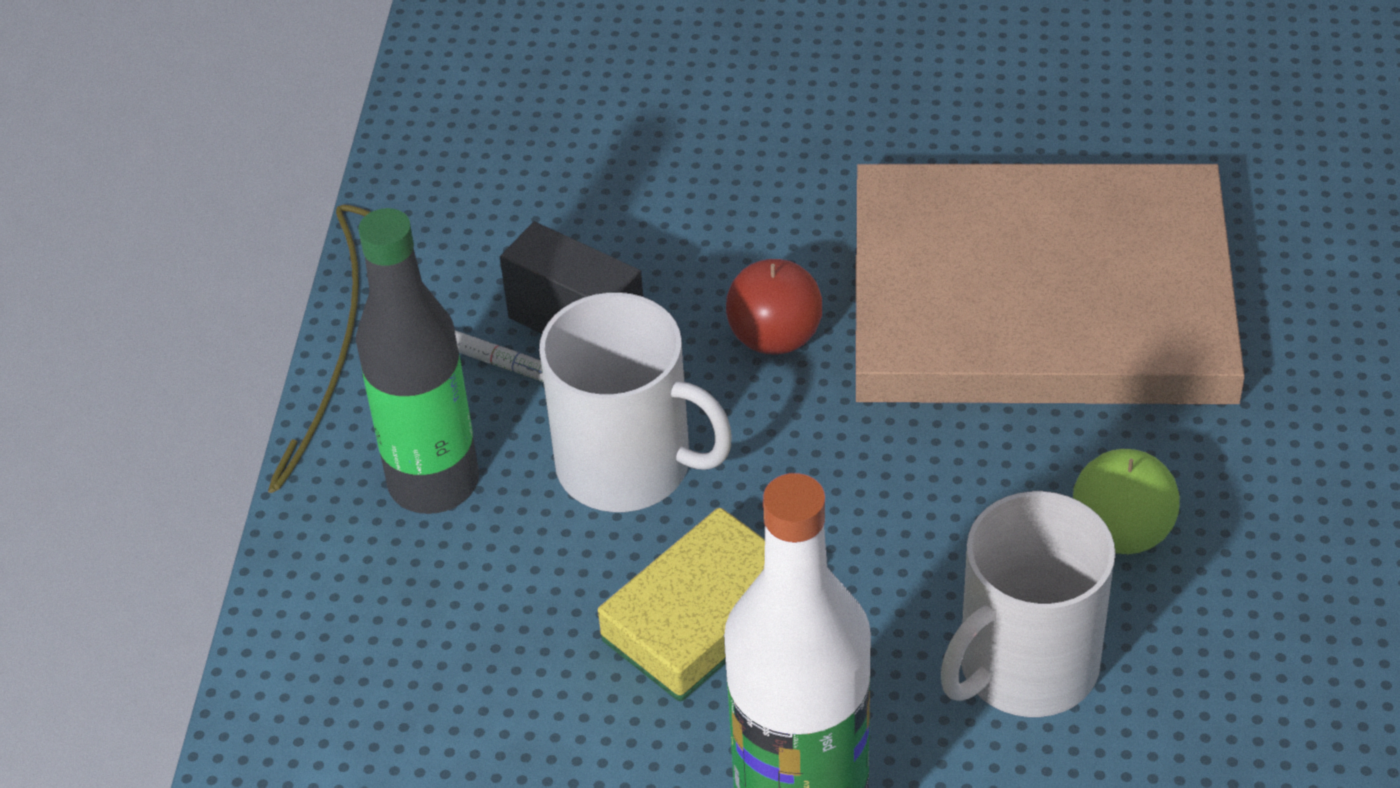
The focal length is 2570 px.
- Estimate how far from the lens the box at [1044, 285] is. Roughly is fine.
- 1.7 meters
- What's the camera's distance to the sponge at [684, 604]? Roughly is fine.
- 1.5 meters
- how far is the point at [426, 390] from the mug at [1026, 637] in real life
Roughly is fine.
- 0.4 meters
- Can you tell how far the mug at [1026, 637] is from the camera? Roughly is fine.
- 1.5 meters
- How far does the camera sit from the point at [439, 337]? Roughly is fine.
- 1.5 meters
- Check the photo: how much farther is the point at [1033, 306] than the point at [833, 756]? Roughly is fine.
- 0.3 meters
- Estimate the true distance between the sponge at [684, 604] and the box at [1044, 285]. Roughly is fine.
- 0.4 meters
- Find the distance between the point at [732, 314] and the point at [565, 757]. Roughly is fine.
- 0.3 meters
